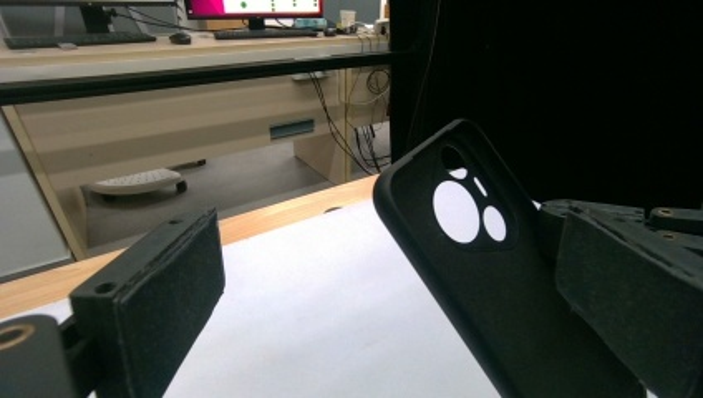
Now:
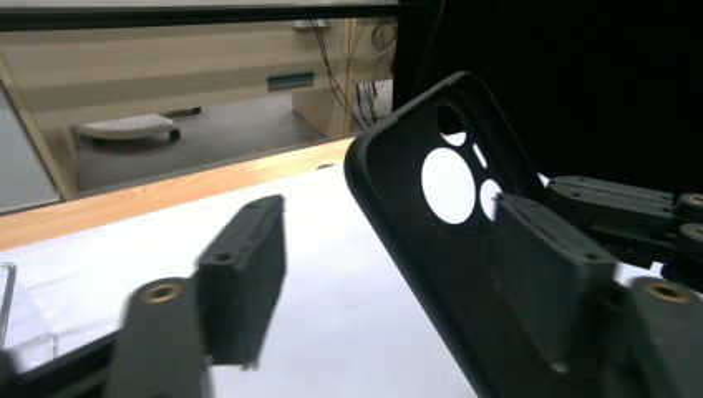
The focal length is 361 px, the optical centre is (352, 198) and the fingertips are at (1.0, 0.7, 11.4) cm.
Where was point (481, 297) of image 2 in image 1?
[493, 305]
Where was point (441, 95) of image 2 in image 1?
[444, 138]
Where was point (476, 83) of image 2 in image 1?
[472, 128]
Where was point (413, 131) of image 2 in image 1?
[424, 168]
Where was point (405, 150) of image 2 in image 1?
[419, 182]
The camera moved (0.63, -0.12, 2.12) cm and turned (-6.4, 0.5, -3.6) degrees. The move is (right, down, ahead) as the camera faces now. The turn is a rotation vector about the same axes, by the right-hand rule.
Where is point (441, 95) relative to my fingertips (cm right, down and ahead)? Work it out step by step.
Same point in image 1: (444, 138)
Lens distortion: small
With the camera's turn undone = (444, 138) rotated by (6.4, -0.5, 3.6) degrees = (448, 102)
Parallax in x = 448 − 441 = 7 px, too small to triangulate
Estimated depth ≈ 13.7 cm
Right of the camera = (x − centre x) × depth ÷ focal length = (441 − 352) × 13.7 ÷ 361 = 3.4 cm
Down from the camera = (y − centre y) × depth ÷ focal length = (95 − 198) × 13.7 ÷ 361 = -3.9 cm
From the fingertips = (right, down, depth) − fingertips = (3.4, -3.9, 13.7) − (1.0, 0.7, 11.4) = (2.4, -4.6, 2.3) cm
Would the fingertips close on that exact spot? no
